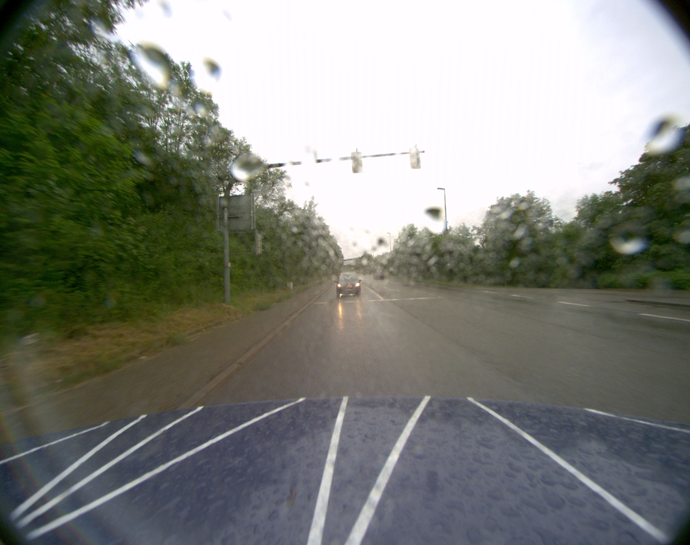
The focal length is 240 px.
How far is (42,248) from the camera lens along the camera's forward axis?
12.7 feet

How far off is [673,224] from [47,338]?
33.1 metres

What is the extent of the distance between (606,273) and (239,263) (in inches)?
1357

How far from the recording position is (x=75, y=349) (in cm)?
445

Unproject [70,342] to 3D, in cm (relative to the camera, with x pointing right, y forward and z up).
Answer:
(-502, 441, -121)

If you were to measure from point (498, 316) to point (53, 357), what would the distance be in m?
11.0

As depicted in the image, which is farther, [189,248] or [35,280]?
[189,248]

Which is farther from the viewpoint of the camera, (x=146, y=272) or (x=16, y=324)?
(x=146, y=272)

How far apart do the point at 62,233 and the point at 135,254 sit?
2.48 m

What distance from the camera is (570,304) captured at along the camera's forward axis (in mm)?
10434

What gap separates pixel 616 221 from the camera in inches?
861

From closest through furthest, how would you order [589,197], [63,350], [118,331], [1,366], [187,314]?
[1,366] < [63,350] < [118,331] < [187,314] < [589,197]

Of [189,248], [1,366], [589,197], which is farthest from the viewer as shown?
[589,197]

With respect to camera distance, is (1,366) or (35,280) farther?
(35,280)

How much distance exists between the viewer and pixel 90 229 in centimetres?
576

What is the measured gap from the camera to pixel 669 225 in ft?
59.1

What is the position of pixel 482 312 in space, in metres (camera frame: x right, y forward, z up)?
(5.08, 9.05, -1.41)

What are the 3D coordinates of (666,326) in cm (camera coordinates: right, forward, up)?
(859, 649, -138)

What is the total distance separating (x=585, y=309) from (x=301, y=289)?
1923 centimetres

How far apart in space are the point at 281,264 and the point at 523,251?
24.4 meters

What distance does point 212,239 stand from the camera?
38.4 ft

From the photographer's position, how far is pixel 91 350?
181 inches

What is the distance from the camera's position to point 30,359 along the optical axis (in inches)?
148
